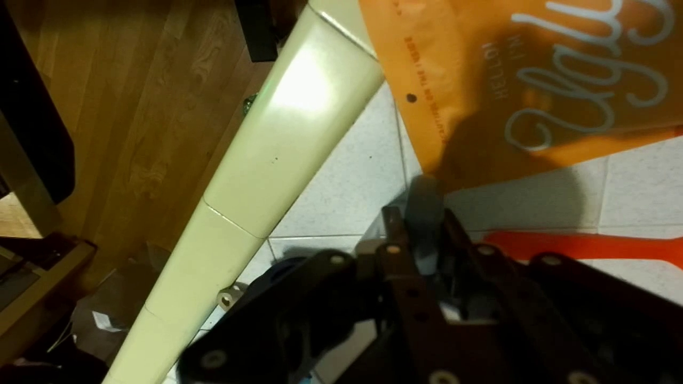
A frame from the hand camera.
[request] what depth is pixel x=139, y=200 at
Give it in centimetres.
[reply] 161.1 centimetres.
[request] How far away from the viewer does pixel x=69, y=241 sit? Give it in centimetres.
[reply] 180.1 centimetres.
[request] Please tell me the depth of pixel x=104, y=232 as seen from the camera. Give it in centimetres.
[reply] 176.2 centimetres.
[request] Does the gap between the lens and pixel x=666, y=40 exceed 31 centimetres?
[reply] No.
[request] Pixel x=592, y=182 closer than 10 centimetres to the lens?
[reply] No.
